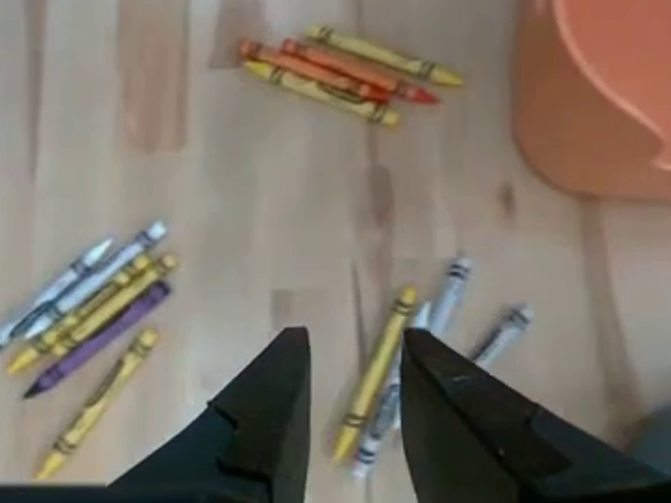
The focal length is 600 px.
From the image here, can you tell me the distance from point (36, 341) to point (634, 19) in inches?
14.53

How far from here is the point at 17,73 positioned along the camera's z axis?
1.127 ft

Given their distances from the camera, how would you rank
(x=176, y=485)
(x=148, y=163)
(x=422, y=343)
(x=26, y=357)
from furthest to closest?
(x=148, y=163)
(x=26, y=357)
(x=422, y=343)
(x=176, y=485)

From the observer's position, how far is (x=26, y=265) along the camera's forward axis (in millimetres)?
318

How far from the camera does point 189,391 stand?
303mm

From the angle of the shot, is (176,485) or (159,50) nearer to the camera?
(176,485)

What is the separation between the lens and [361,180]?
0.327 metres

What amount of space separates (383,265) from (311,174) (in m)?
0.063

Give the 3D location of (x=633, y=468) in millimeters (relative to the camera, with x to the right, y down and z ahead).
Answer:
(31, 23, 63)

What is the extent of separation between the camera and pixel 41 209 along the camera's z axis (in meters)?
0.325

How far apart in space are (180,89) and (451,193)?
16.3cm

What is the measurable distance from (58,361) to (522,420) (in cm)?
28.7

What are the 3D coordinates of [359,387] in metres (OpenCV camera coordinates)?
(0.012, 0.067, 0.298)

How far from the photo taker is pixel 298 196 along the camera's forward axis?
0.325 m

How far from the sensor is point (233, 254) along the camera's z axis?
31.8 centimetres

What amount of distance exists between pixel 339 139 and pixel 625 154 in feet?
0.473

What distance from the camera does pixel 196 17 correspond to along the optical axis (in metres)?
0.350

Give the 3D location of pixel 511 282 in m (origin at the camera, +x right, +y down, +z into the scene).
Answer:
(0.090, 0.016, 0.314)

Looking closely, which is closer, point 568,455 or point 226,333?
point 568,455

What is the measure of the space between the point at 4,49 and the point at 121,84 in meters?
0.077

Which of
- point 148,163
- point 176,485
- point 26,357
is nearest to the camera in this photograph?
point 176,485

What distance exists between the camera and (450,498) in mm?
81
